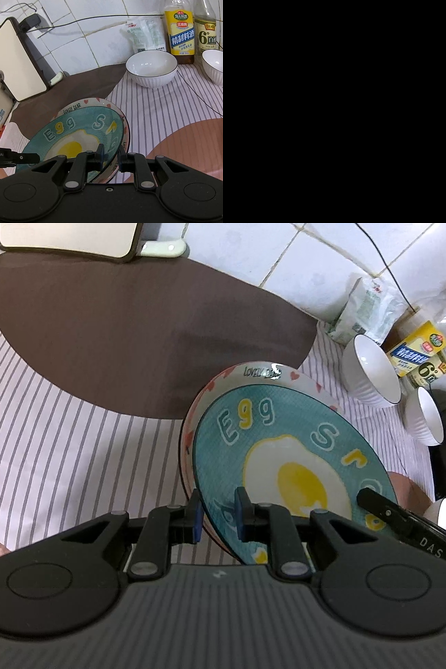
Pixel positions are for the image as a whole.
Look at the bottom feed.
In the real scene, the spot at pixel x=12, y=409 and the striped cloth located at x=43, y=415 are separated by 3.8 centimeters, point to point.
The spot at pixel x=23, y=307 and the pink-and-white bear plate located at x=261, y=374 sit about 29.9 centimeters from each other.
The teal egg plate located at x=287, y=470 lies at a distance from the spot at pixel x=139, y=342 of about 20.0 centimeters.
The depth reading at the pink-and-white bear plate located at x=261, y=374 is 24.0 centimeters.
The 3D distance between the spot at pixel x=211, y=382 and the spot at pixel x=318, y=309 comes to 32.9 centimeters.
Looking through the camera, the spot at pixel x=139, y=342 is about 24.9 centimeters away.
